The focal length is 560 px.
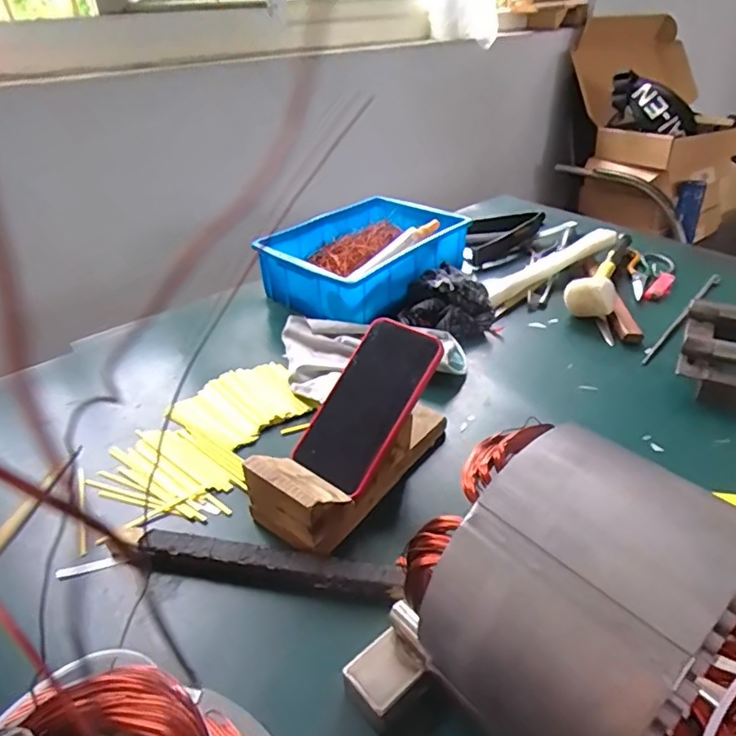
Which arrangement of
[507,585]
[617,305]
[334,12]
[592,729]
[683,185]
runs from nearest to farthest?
1. [592,729]
2. [507,585]
3. [617,305]
4. [334,12]
5. [683,185]

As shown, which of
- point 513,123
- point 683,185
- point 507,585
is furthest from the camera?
point 513,123

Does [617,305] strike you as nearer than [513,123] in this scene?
Yes

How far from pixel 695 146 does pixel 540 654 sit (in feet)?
5.580

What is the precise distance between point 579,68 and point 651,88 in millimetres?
248

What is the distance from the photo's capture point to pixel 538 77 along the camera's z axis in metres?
1.593

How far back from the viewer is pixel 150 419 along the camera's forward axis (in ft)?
2.004

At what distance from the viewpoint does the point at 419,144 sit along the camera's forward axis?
5.335 feet

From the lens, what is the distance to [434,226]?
2.722 feet

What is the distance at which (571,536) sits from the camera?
0.795 ft

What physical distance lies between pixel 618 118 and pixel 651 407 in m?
1.315

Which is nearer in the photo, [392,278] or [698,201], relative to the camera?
[392,278]

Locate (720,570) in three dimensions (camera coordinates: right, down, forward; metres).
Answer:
(0.138, 0.080, 0.218)

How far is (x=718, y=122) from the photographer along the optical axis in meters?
1.656

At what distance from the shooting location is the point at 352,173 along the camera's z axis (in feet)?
5.359

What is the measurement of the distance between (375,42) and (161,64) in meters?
0.587

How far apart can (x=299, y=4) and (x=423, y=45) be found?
326mm

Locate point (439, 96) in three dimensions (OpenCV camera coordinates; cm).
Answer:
(19.7, -74.9, 153.1)

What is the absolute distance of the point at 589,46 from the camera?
1.657 meters

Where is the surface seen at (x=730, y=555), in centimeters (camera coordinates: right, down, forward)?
(14.6, 7.5, 22.3)

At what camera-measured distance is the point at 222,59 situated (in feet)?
3.696

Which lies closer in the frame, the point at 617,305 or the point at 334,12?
the point at 617,305

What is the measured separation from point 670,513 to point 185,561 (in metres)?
0.353
